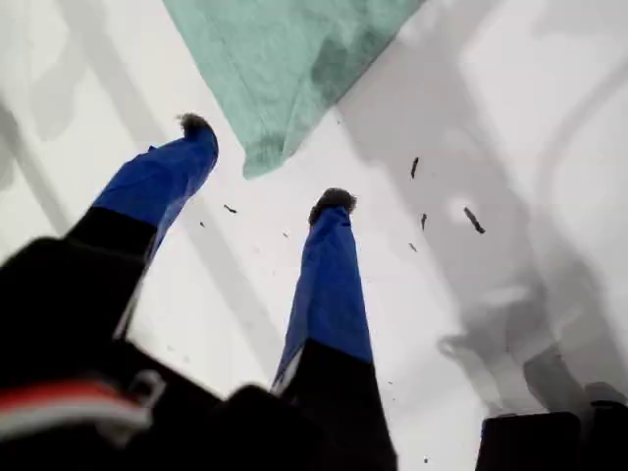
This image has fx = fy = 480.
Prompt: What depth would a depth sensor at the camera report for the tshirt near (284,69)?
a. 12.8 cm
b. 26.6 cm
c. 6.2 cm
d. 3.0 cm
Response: b

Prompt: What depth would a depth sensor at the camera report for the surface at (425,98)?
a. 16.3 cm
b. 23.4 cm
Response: b

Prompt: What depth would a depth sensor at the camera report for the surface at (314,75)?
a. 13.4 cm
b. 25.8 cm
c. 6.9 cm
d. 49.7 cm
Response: b

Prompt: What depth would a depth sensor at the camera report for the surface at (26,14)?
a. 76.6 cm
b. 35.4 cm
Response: b

